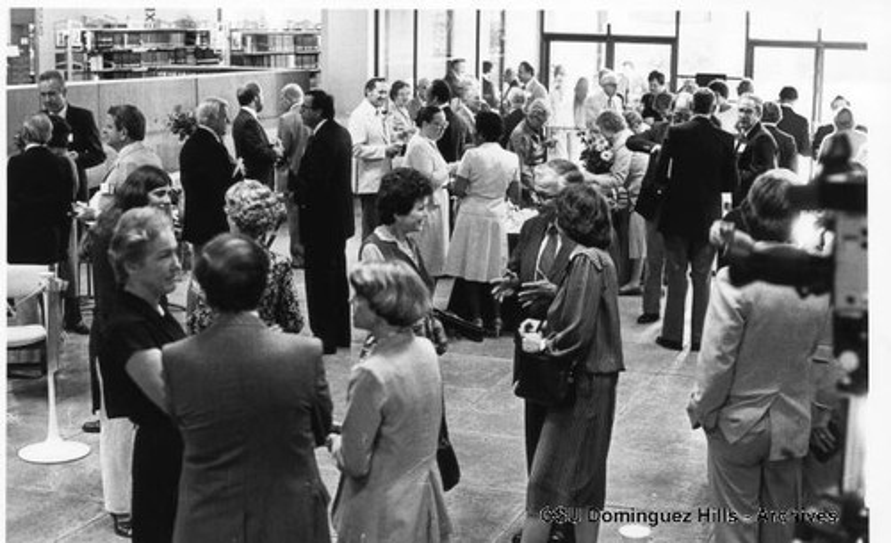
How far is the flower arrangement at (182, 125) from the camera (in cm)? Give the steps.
Edges: (173, 108), (195, 130)
Real size ~ 20.0 cm
Size in the image = sqrt((195 - 173)**2 + (130 - 108)**2) = 31 px
Focal length ~ 1300 px
Depth = focal length * real size / size in the image = 1300 * 20.0 / 31 = 838.7 cm
